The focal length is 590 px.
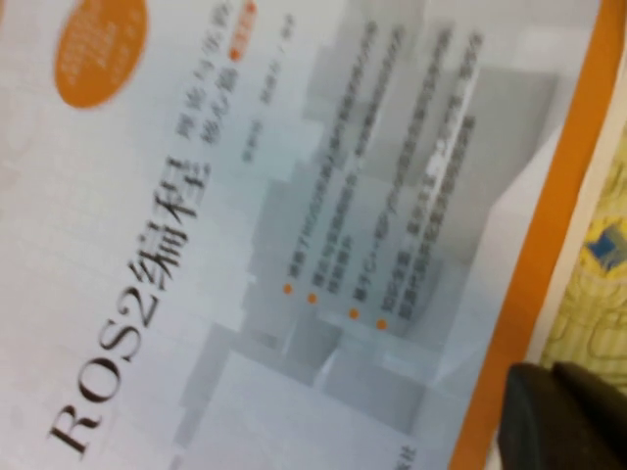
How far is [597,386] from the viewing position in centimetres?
10.3

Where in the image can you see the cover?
(246, 244)

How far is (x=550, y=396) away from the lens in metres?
0.10

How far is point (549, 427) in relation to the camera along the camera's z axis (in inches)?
3.54

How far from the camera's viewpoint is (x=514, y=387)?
0.362 ft

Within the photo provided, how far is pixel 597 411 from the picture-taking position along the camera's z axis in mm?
95

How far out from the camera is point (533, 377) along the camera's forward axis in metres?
0.11
